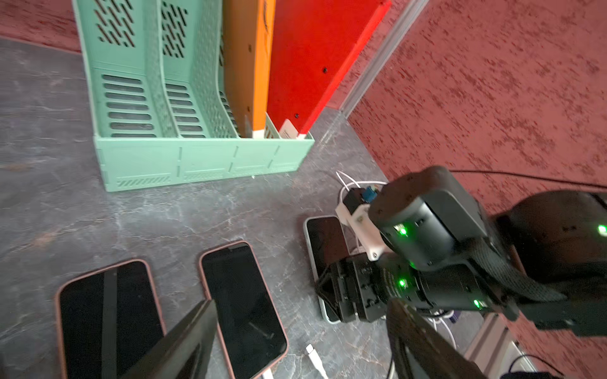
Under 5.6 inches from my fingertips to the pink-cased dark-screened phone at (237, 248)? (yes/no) no
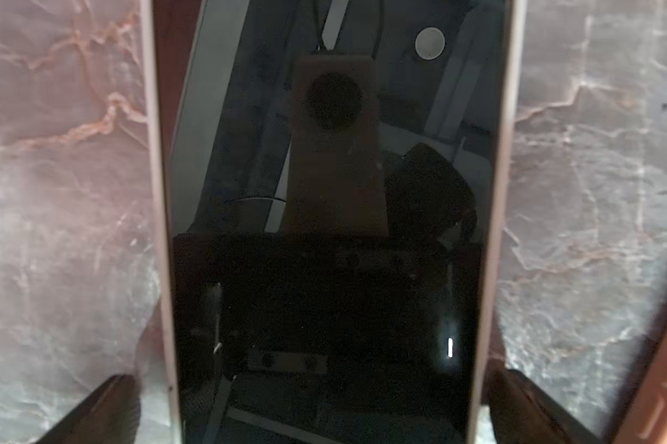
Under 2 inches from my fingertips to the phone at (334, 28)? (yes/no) no
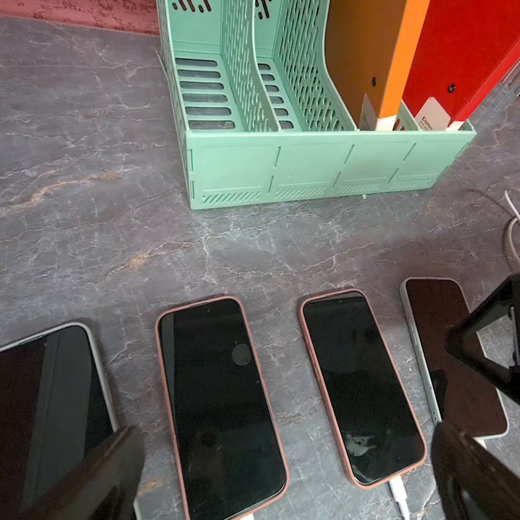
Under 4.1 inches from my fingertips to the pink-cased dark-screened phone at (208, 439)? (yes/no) no
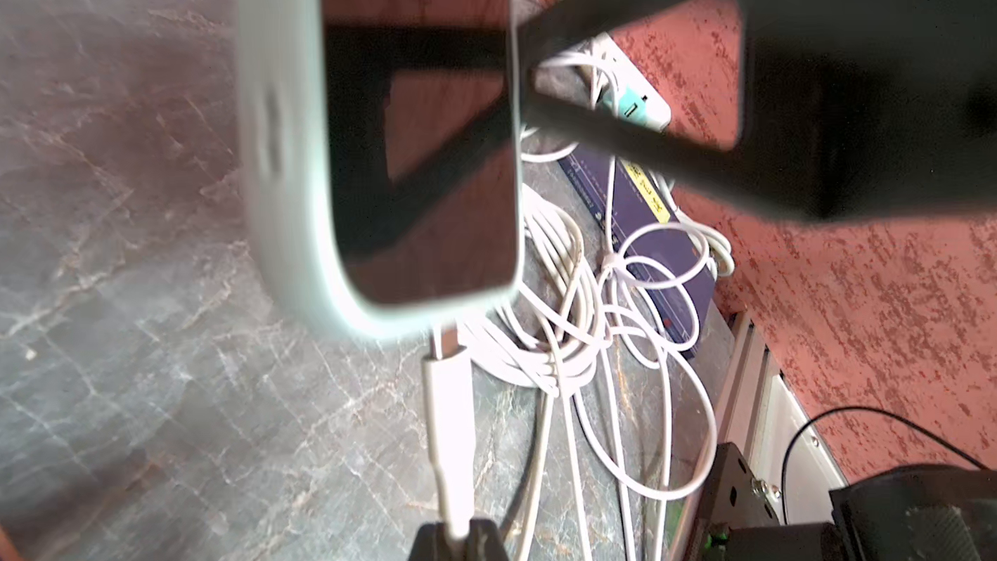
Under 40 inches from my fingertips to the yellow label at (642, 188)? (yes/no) yes
